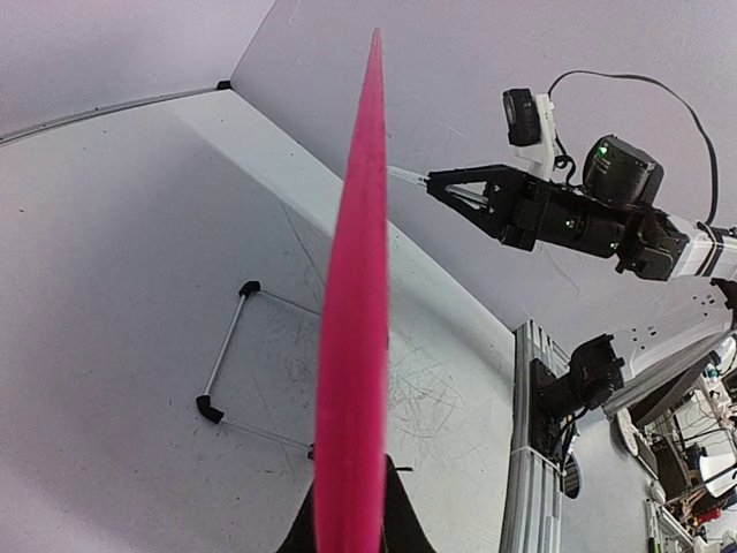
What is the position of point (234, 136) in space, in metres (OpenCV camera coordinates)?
(-0.190, -0.203, 0.556)

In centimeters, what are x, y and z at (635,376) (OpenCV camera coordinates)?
(40.7, 15.7, 46.5)

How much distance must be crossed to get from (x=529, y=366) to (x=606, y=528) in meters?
0.33

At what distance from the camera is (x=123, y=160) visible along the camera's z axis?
1.275 feet

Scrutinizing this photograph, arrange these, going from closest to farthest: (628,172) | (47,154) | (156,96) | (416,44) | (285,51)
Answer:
(628,172) → (47,154) → (156,96) → (416,44) → (285,51)

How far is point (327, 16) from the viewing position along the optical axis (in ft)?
1.90

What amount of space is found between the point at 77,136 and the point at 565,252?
761 mm

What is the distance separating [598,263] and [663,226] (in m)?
0.31

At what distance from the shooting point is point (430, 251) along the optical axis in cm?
71.7

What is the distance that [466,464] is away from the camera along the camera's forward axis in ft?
1.34

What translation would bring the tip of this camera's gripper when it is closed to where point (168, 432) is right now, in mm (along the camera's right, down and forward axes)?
(-142, 70, 159)

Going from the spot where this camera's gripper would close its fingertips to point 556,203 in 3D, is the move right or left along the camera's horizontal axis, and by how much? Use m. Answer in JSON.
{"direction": "right", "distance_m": 0.184}

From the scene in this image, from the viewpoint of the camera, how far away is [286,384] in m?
0.34

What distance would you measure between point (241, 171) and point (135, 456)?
39.0 cm

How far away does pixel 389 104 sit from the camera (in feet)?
2.02

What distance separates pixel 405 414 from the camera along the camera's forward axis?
40.7 cm

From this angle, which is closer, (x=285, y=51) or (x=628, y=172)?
(x=628, y=172)

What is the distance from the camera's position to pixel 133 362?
268 mm

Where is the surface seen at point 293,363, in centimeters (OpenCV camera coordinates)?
(-6.3, 9.0, 36.6)

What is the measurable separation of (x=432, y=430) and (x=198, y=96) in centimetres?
60.8

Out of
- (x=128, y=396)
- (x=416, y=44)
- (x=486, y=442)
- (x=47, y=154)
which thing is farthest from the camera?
(x=416, y=44)

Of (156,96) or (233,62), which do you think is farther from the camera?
(233,62)

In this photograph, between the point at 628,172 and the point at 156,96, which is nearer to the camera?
the point at 628,172

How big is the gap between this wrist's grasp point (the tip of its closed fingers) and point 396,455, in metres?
0.30

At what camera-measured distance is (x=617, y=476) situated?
1.940 feet

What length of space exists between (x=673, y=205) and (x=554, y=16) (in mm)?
370

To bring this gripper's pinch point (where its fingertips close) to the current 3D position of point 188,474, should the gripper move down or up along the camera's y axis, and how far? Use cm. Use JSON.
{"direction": "down", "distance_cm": 9.7}
